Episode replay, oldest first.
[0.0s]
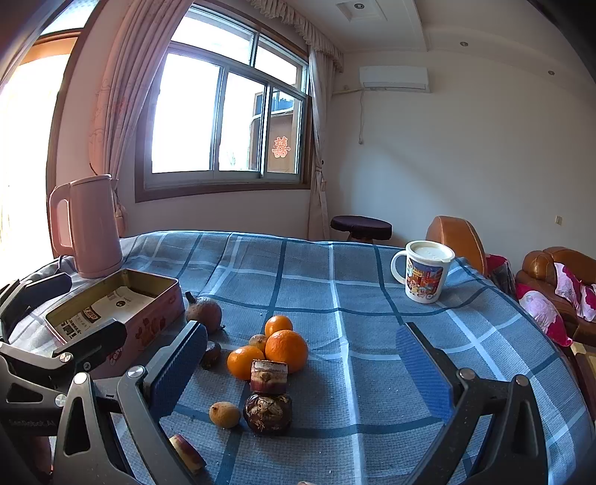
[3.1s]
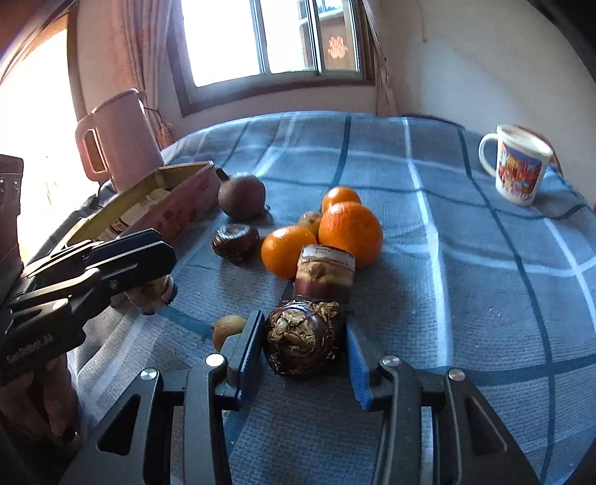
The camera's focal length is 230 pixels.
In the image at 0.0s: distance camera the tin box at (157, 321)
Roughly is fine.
25 centimeters.
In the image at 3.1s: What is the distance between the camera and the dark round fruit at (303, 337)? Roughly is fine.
10 centimeters.
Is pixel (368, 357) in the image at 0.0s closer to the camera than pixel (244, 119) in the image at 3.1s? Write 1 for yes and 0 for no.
1
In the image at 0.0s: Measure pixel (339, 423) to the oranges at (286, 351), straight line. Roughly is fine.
9 centimeters.
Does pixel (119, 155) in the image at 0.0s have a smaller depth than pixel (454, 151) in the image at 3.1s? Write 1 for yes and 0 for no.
0
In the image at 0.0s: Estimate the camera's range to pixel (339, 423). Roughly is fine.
16 centimeters.
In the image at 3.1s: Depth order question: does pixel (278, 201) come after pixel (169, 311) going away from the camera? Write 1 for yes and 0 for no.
1
